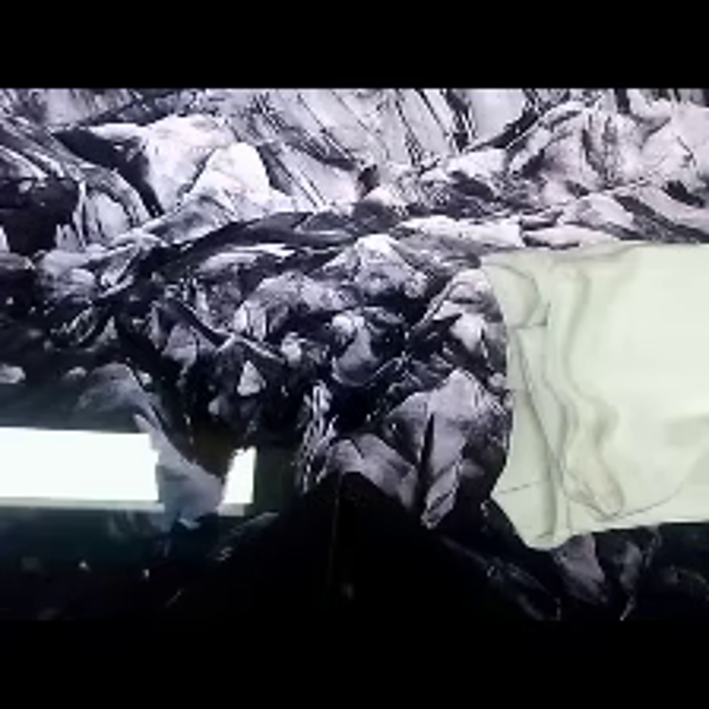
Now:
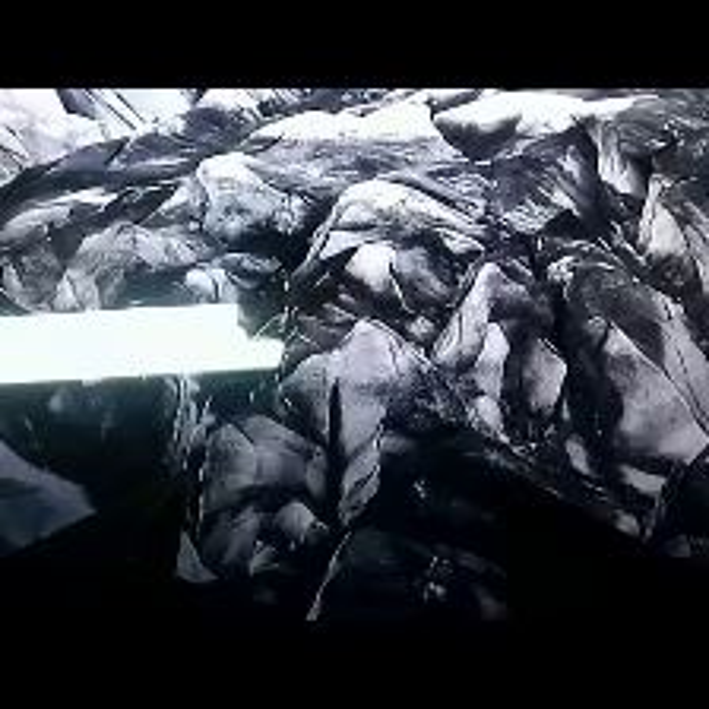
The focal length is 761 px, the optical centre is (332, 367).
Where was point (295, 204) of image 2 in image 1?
[421, 278]
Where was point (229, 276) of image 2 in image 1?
[365, 323]
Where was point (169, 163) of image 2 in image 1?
[336, 234]
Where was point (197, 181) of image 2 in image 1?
[354, 251]
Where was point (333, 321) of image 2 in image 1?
[436, 367]
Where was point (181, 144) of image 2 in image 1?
[348, 222]
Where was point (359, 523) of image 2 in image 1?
[435, 533]
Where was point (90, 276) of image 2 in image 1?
[262, 308]
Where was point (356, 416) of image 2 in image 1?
[443, 444]
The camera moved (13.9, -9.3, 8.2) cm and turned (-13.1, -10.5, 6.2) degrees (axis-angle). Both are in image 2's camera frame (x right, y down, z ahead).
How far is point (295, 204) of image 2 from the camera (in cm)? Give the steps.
Match in image 1: (421, 278)
Lens distortion: small
With the camera's turn undone = (421, 278) rotated by (13.1, 10.5, -6.2) degrees = (556, 68)
Parallax in x = 556 − 295 = 261 px
Pixels from centre = 556 − 332 = 224 px
Depth = (focal length × move right − pixels from centre × move ahead) ÷ parallax = (761 × 13.9 − 224 × 8.2) ÷ 261 = (10577.9 − 1836.8) ÷ 261 = 8741.1 ÷ 261 = 33.5 cm
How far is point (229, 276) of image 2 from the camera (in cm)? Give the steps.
Match in image 1: (365, 323)
Lens distortion: small
With the camera's turn undone = (365, 323) rotated by (13.1, 10.5, -6.2) degrees = (497, 128)
Parallax in x = 497 − 229 = 268 px
Pixels from centre = 497 − 332 = 165 px
Depth = (focal length × move right − pixels from centre × move ahead) ÷ parallax = (761 × 13.9 − 165 × 8.2) ÷ 268 = (10577.9 − 1353) ÷ 268 = 9224.9 ÷ 268 = 34.4 cm
